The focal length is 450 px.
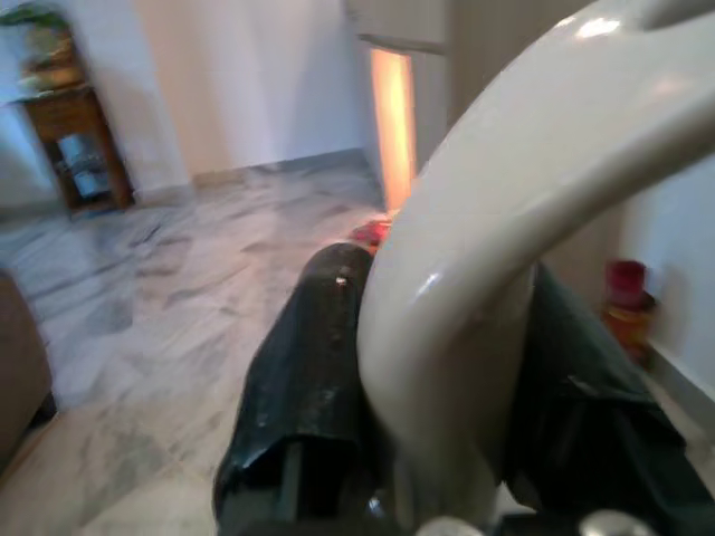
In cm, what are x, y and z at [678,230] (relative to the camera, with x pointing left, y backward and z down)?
(-63.1, -89.7, -6.7)

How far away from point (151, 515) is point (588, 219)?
110.3cm

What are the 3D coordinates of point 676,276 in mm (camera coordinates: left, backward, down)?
(-643, -920, 24)

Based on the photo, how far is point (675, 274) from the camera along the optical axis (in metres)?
0.92

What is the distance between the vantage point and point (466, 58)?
2.854ft

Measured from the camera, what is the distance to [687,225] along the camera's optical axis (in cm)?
87.4

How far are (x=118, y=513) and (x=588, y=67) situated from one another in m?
1.16

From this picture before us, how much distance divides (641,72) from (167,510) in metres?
1.10

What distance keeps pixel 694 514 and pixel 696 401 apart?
1.05 m

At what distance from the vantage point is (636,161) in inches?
2.12

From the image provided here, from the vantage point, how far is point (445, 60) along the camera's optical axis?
2.871 ft

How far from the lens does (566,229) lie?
6.1 cm

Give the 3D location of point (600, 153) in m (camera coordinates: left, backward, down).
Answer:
(-0.029, -0.055, -0.014)

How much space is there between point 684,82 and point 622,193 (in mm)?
14

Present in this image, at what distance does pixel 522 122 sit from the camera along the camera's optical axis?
0.07 meters

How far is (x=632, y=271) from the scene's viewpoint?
92.5 cm

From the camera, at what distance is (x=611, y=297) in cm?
94.3
